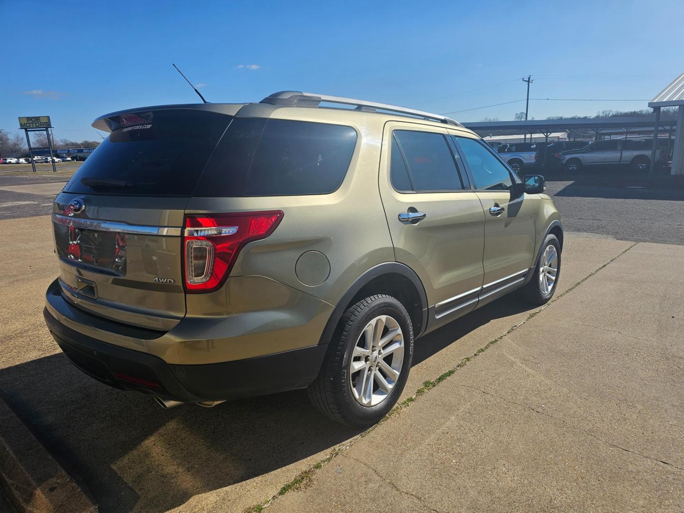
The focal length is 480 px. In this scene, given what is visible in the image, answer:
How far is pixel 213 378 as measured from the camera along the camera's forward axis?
2193mm

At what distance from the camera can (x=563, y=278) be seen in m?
6.18

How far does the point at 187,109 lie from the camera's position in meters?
2.43

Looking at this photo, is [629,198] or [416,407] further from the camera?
[629,198]

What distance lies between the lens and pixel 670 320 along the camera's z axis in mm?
4570

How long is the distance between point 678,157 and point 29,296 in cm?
2565

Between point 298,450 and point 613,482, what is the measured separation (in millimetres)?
1599

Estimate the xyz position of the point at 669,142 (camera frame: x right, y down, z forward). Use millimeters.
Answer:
(17052, -5957, 25094)

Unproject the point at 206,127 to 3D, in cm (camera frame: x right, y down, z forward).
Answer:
(-66, -64, 236)

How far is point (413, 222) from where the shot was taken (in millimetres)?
3043

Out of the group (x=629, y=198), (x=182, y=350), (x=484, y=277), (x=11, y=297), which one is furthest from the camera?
(x=629, y=198)

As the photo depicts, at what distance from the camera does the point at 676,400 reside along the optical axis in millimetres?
3111

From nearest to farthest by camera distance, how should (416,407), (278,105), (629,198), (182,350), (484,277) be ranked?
(182,350) < (278,105) < (416,407) < (484,277) < (629,198)

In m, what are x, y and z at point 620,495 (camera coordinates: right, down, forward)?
(1.31, 1.13, 2.27)

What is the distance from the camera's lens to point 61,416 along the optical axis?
3010mm

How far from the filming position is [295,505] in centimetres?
224

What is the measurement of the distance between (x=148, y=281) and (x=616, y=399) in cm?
296

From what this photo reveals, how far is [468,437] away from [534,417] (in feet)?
1.65

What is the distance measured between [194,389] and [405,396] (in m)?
1.53

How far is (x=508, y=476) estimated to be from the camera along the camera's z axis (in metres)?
2.41

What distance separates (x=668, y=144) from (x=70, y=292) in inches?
1156

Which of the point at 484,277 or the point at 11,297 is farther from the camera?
the point at 11,297

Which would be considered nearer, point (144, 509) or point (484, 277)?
point (144, 509)
